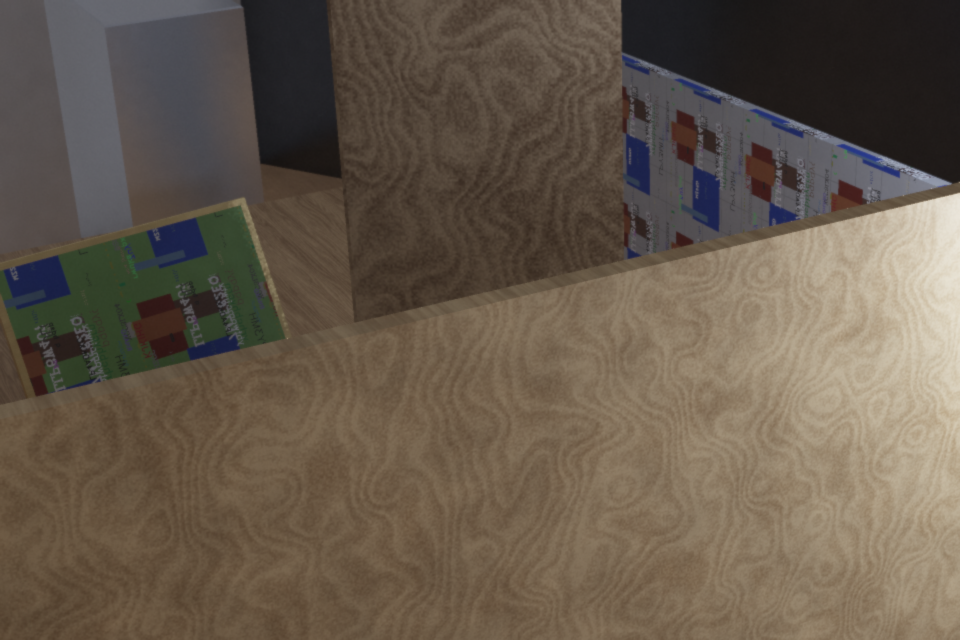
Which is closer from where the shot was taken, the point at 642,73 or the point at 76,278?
the point at 76,278

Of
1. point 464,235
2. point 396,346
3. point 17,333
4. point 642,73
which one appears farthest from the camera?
point 642,73

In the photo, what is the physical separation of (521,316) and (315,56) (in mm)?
3893

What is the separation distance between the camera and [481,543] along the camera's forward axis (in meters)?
1.16

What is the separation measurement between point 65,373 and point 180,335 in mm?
152

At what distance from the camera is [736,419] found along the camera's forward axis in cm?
122.7

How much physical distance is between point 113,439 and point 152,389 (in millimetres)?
40

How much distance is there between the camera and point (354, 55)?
138.7 centimetres

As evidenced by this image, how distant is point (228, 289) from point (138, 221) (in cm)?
158.4

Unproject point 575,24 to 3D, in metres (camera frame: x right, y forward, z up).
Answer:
(0.082, 1.363, 0.253)

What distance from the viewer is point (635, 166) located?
239.1 centimetres

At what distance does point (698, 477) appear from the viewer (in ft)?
4.04

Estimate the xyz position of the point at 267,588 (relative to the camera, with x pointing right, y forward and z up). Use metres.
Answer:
(-0.145, 1.091, -0.184)

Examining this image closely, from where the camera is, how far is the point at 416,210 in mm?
1441

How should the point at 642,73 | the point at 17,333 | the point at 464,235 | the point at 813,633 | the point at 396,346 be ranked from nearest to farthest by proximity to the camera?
the point at 396,346
the point at 813,633
the point at 464,235
the point at 17,333
the point at 642,73

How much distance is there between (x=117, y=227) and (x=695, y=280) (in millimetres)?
2713

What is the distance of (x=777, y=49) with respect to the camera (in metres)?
3.99

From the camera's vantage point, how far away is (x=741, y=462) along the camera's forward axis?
124.5 centimetres

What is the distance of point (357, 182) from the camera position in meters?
1.43

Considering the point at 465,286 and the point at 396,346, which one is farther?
the point at 465,286

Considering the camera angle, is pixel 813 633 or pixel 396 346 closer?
pixel 396 346

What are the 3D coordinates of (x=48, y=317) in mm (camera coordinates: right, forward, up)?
(-509, 1882, 3)

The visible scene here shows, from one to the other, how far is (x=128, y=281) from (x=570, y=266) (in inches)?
27.77
